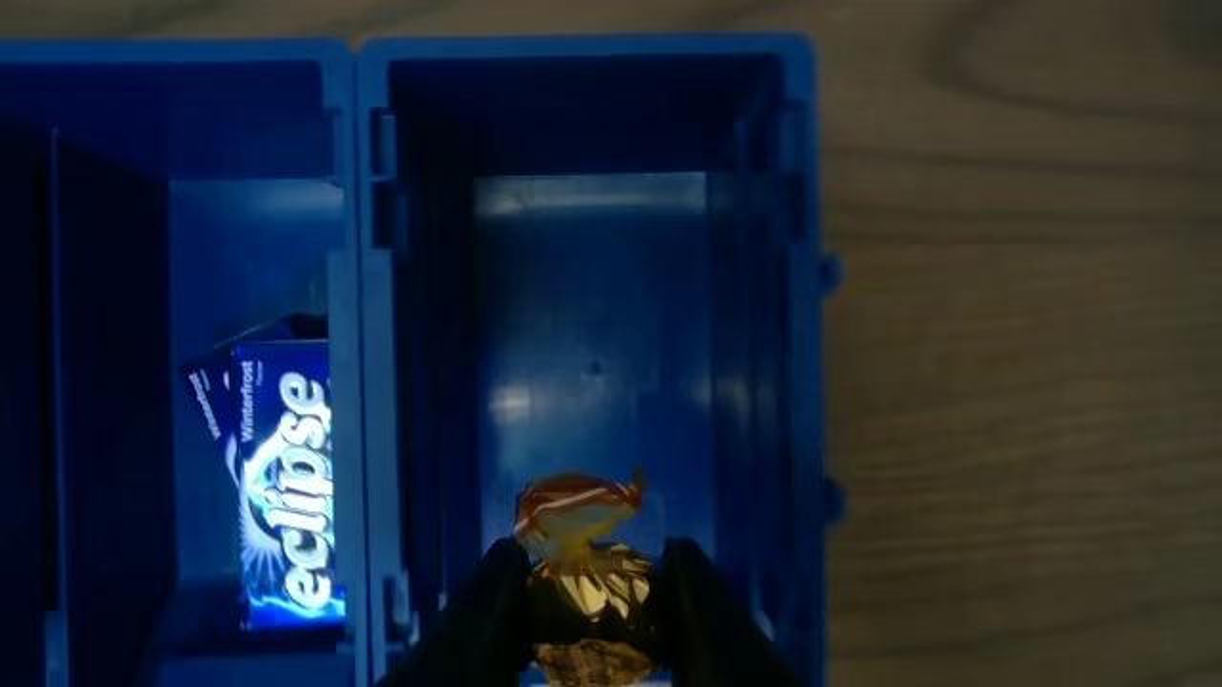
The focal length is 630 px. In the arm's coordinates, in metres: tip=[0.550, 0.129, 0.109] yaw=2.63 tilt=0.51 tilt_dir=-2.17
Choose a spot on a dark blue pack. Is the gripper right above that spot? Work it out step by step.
Dark blue pack: pixel (281, 369)
Spot straight below the gripper: (609, 541)
Gap right in the image: about -0.084 m
Gap up in the image: about 0.024 m
Image right, in the arm's axes = (cos(yaw), sin(yaw)) = (cos(2.63), sin(2.63)) = (-0.872, 0.490)
Image up, in the arm's axes = (-sin(yaw), cos(yaw)) = (-0.490, -0.872)
Move = gap right * image right + gap up * image up = -0.084 * (-0.872, 0.490) + 0.024 * (-0.490, -0.872) = (0.061, -0.062) m
Goal = tip + move = (0.550, 0.129) + (0.061, -0.062) = (0.611, 0.067) m
Distance to move = sqrt(0.061^2 + (-0.062)^2) = 0.087 m
Lined up (within 0.02 m)? 0.087 >= 0.02, so no
